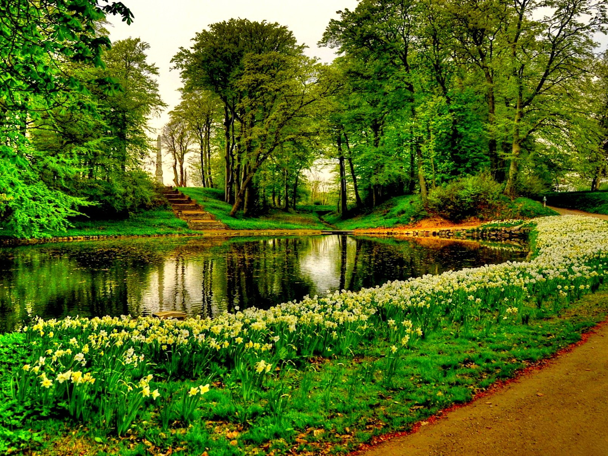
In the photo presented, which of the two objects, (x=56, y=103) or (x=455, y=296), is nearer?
(x=56, y=103)

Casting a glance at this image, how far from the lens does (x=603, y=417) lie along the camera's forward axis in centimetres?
347

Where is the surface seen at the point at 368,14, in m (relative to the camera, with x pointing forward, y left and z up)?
(29.18, -5.26, 17.48)

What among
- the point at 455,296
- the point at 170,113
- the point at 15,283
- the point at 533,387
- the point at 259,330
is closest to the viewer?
the point at 533,387

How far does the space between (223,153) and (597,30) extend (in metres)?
33.7

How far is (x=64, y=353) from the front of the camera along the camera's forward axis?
423 centimetres

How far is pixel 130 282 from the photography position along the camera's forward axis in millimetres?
11204

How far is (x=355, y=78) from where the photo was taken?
3272 cm

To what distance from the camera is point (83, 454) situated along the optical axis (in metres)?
2.96

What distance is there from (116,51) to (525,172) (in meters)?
39.6

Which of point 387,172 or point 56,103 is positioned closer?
point 56,103

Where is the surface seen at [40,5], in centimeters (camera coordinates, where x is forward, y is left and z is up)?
(465, 340, 288)

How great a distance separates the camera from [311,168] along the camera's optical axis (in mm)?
40148

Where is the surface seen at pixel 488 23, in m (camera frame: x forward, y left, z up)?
(25.78, -13.46, 14.86)

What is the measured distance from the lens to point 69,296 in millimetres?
9520

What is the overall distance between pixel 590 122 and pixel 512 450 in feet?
99.5

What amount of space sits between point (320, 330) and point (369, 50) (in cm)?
2975

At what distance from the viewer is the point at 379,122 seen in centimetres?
3661

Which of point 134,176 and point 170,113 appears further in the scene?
point 170,113

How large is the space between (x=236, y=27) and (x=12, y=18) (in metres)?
30.9

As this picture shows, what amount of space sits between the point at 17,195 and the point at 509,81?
30.3 m

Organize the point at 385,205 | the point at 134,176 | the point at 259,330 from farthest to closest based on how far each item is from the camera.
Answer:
the point at 385,205 > the point at 134,176 > the point at 259,330

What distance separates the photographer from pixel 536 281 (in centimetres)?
796
